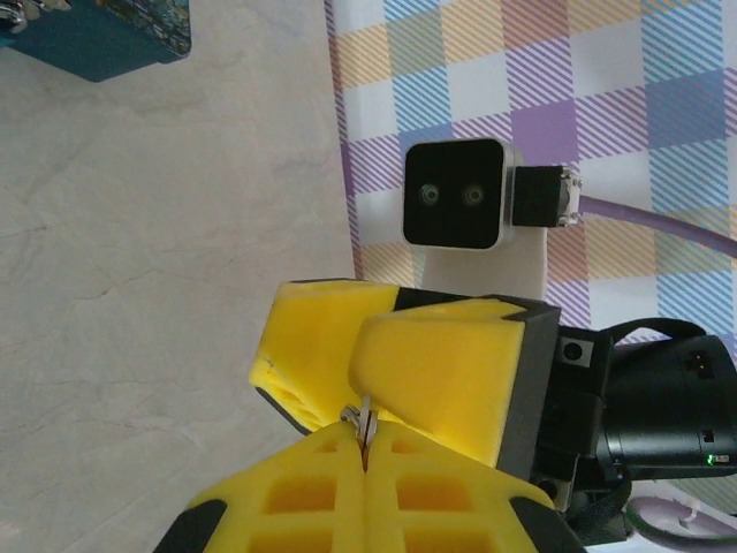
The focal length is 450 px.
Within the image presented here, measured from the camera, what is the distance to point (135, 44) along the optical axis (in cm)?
25.7

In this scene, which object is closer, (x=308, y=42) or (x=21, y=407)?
(x=21, y=407)

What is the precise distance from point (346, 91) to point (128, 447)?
25.40 inches

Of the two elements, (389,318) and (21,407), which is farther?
(21,407)

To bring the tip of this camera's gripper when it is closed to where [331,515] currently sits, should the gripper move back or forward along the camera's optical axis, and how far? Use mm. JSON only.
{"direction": "back", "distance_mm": 32}

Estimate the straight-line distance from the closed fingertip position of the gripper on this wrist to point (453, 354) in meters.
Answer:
0.03

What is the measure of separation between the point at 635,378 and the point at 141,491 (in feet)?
1.04

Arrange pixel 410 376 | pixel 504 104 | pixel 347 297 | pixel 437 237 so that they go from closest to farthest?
1. pixel 410 376
2. pixel 347 297
3. pixel 437 237
4. pixel 504 104

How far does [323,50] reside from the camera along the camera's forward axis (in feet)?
2.19

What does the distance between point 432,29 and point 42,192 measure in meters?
0.64

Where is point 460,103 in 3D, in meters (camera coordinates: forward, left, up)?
(0.707, -0.154, 0.275)

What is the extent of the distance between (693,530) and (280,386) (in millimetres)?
320

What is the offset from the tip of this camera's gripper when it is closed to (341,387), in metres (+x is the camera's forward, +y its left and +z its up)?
(0.032, 0.006, 0.005)

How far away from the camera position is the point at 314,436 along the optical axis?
0.08m

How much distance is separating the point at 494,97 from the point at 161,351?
59.8 centimetres

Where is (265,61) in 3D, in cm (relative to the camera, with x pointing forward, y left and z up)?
(51.1, 11.0, 24.6)

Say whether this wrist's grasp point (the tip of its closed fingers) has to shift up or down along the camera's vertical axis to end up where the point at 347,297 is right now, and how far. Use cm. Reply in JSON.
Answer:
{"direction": "up", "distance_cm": 2.9}

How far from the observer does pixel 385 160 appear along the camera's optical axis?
75.8 cm

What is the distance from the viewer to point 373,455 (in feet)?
0.25

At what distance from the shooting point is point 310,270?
57.9cm

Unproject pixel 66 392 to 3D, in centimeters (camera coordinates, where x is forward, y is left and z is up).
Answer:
(26.9, 17.8, -6.9)

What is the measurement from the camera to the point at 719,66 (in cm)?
59.1

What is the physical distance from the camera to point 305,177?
584mm

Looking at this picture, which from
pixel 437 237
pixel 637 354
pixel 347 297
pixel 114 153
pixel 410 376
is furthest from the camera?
pixel 114 153

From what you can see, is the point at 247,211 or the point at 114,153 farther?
the point at 247,211

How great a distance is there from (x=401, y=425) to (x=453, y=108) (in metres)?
0.70

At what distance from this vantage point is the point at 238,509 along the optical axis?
61 millimetres
